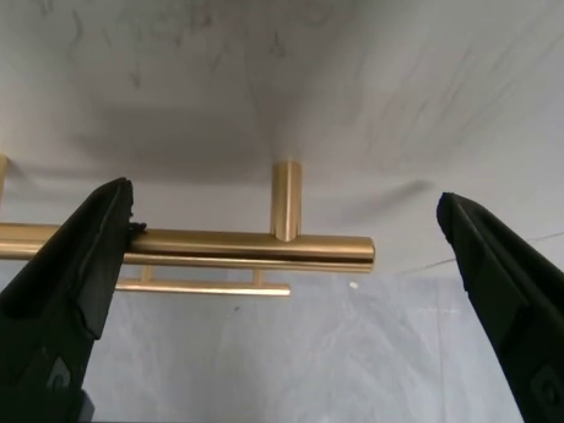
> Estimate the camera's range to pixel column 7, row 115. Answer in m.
0.111 m
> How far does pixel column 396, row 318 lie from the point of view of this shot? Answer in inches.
20.9 in
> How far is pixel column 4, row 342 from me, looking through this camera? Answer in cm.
6.5 cm
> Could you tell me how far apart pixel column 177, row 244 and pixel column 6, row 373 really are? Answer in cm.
6.2 cm
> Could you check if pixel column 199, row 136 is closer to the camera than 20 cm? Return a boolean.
True
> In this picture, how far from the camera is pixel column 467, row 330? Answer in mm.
538 mm
